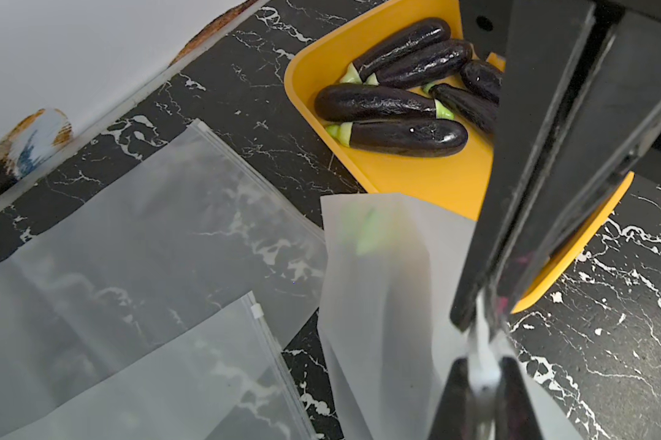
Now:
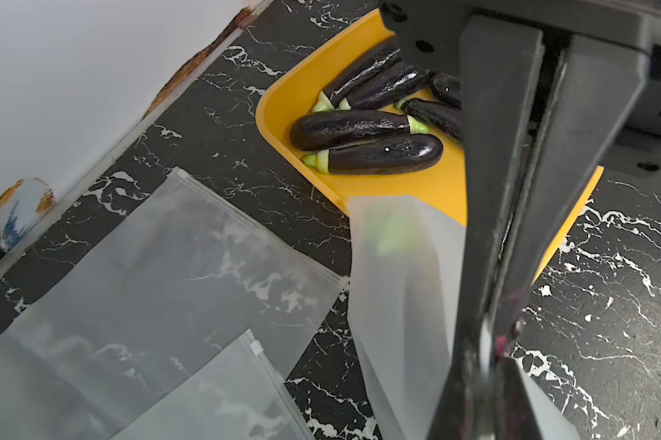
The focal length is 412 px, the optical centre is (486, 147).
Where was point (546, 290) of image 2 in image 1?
[557, 296]
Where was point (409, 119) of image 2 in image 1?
[436, 103]
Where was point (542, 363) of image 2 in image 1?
[546, 371]
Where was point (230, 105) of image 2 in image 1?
[258, 65]
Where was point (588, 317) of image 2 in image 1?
[598, 331]
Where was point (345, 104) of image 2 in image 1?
[373, 79]
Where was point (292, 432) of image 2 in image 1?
[285, 404]
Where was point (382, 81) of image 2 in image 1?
[413, 61]
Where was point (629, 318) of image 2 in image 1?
[640, 338]
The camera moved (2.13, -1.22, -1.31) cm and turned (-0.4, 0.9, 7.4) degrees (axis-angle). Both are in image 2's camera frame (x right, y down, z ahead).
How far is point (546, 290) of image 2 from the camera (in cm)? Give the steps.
In image 1: (557, 296)
Lens distortion: small, but non-square pixels can throw off triangulation
Depth ≈ 44.9 cm
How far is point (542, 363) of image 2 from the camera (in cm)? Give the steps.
In image 1: (546, 371)
Lens distortion: small, but non-square pixels can throw off triangulation
Depth ≈ 41.4 cm
